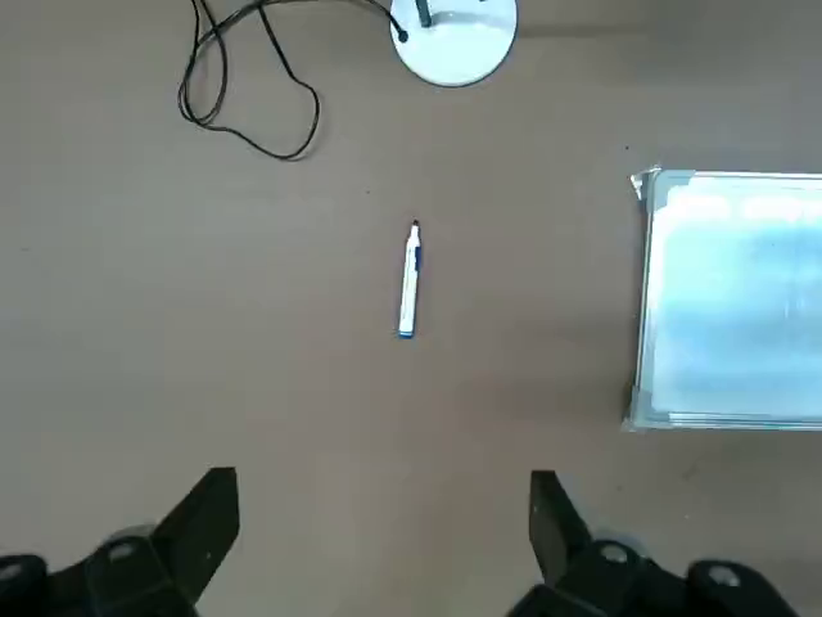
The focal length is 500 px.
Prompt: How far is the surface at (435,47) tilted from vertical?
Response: 84°.

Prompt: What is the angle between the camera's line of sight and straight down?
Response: 6°.

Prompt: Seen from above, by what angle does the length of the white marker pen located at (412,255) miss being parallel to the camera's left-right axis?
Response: 85°.

